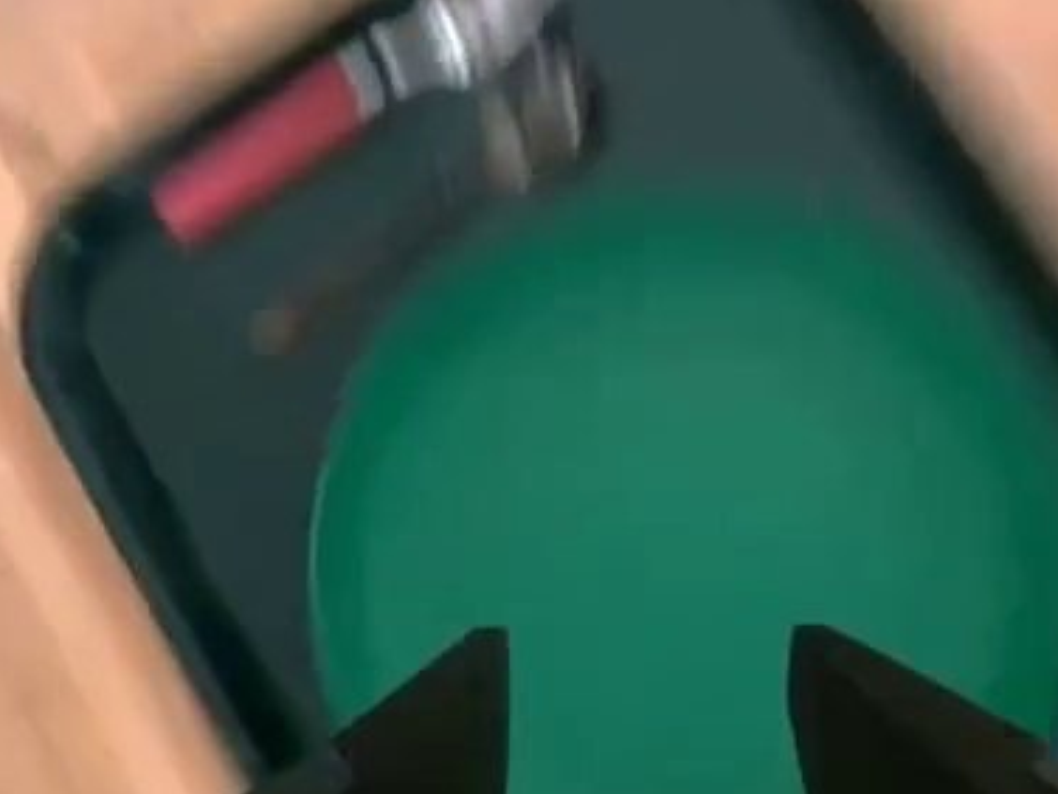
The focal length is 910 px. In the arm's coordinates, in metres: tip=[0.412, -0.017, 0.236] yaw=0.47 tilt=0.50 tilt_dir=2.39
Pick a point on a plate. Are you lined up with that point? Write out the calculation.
Plate: at (696, 530)
Where the gripper would land: (704, 620)
Error right in the picture ≈ -0.002 m
Error up in the picture ≈ 0.033 m
Picture right, in the arm's axes = (cos(yaw), sin(yaw)) = (cos(0.47), sin(0.47)) = (0.892, 0.453)
Picture up, in the arm's axes = (-sin(yaw), cos(yaw)) = (-0.453, 0.892)
Move = error right × picture right + error up × picture up = -0.002 × (0.892, 0.453) + 0.033 × (-0.453, 0.892) = (-0.017, 0.029) m
Target = tip + move = (0.412, -0.017) + (-0.017, 0.029) = (0.395, 0.012) m
Distance to move = √((-0.017)² + 0.029²) = 0.034 m
Lined up (within 0.02 m)? 0.034 ≥ 0.02, so no
